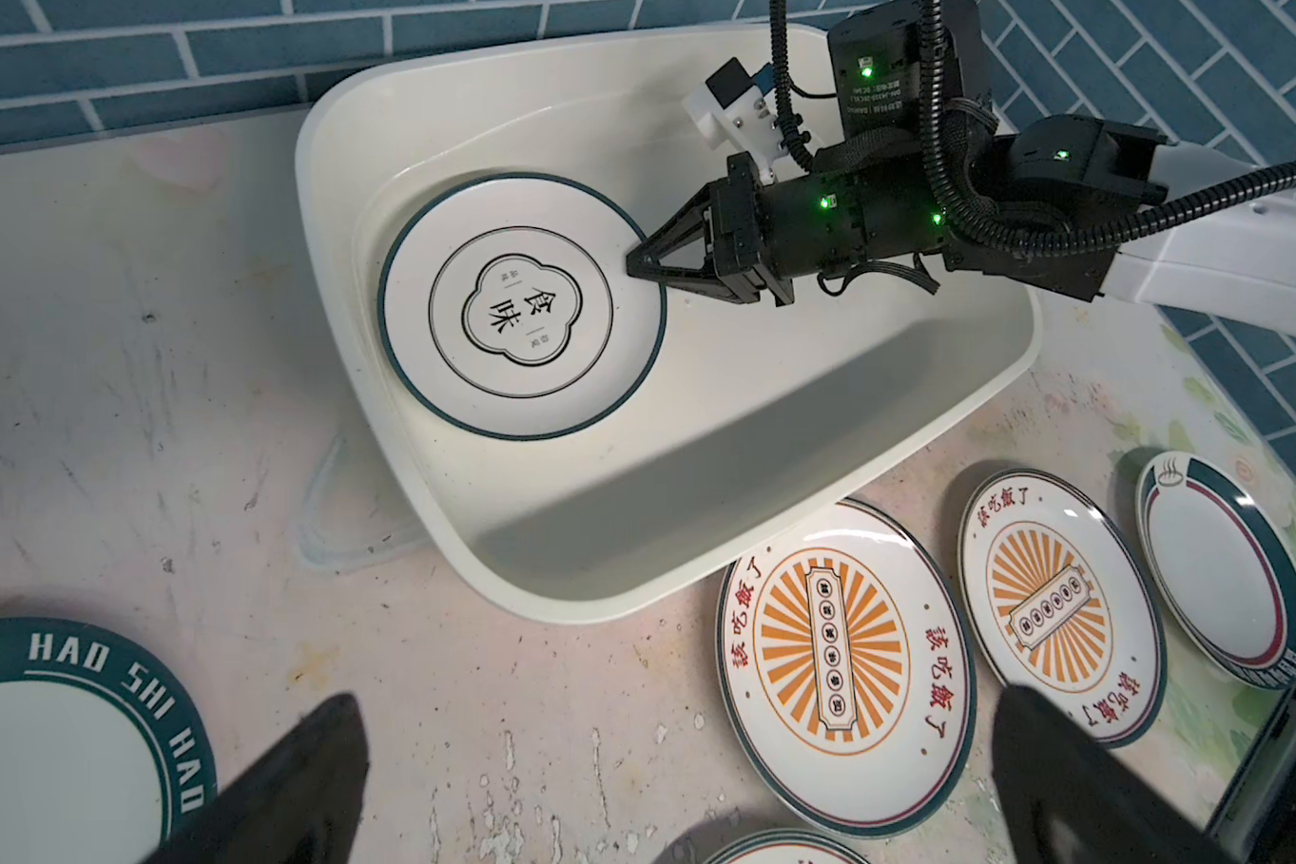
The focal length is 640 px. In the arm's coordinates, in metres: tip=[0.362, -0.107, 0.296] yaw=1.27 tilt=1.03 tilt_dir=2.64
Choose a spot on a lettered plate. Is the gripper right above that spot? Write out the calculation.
Lettered plate: pixel (842, 638)
Where the gripper would land: (487, 749)
Gap right in the picture: about 0.215 m
Gap up in the picture: about 0.056 m
Picture right, in the arm's axes = (cos(yaw), sin(yaw)) = (cos(1.27), sin(1.27)) = (0.296, 0.955)
Picture up, in the arm's axes = (-sin(yaw), cos(yaw)) = (-0.955, 0.296)
Move = gap right * picture right + gap up * picture up = 0.215 * (0.296, 0.955) + 0.056 * (-0.955, 0.296) = (0.010, 0.222) m
New position = tip + move = (0.362, -0.107) + (0.010, 0.222) = (0.372, 0.115) m
Length of the move = sqrt(0.010^2 + 0.222^2) = 0.222 m
Lined up (within 0.02 m)? 0.222 >= 0.02, so no
